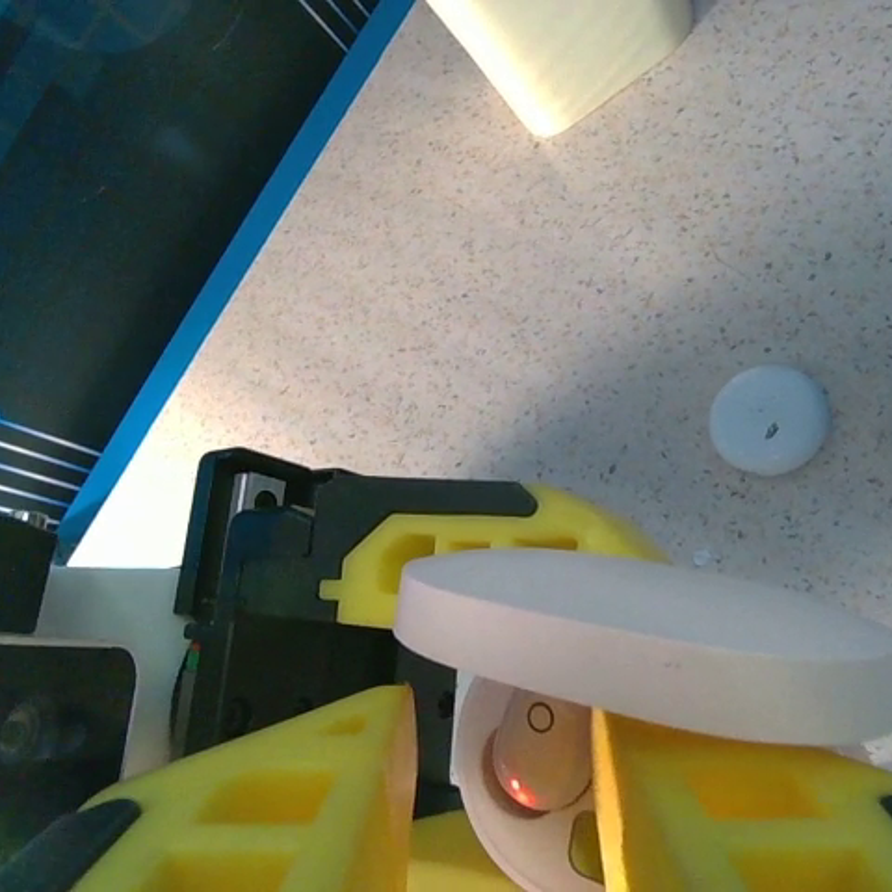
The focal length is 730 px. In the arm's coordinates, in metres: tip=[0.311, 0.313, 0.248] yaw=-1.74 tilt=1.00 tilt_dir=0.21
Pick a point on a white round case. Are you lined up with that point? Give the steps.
White round case: pixel (658, 651)
Where the gripper would land, going straight down: (561, 731)
Error right in the image ≈ 0.028 m
Error up in the image ≈ 0.004 m
Image right, in the arm's axes = (cos(yaw), sin(yaw)) = (cos(-1.74), sin(-1.74)) = (-0.168, -0.986)
Image up, in the arm's axes = (-sin(yaw), cos(yaw)) = (0.986, -0.168)
Move = error right * image right + error up * image up = 0.028 * (-0.168, -0.986) + 0.004 * (0.986, -0.168) = (-0.001, -0.028) m
Goal = tip + move = (0.311, 0.313) + (-0.001, -0.028) = (0.310, 0.285) m
Distance to move = sqrt((-0.001)^2 + (-0.028)^2) = 0.028 m
Lined up (within 0.02 m)? 0.028 >= 0.02, so no
